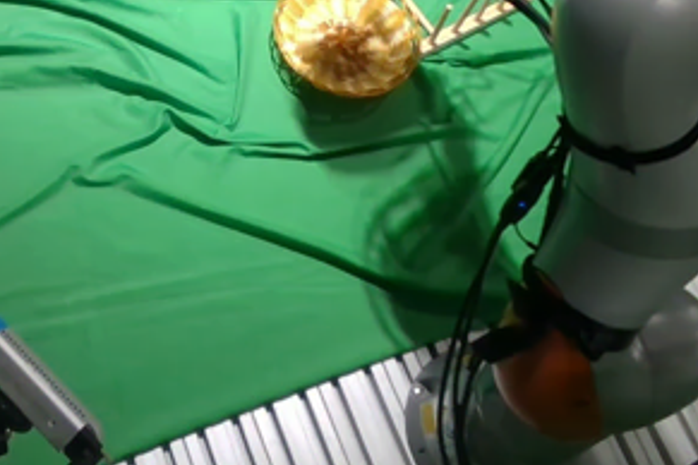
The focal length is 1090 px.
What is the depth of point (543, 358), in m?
0.949
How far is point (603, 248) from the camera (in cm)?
90.0
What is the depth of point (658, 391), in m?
0.956
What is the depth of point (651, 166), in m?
0.830
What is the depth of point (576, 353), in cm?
93.2
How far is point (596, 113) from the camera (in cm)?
81.9
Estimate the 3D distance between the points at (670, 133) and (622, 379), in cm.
25.3
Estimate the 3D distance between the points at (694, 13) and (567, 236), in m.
0.256
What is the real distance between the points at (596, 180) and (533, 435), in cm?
25.5
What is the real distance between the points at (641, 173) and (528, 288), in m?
0.177
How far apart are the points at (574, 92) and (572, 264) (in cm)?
18.0
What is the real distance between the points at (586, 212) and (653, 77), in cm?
17.2
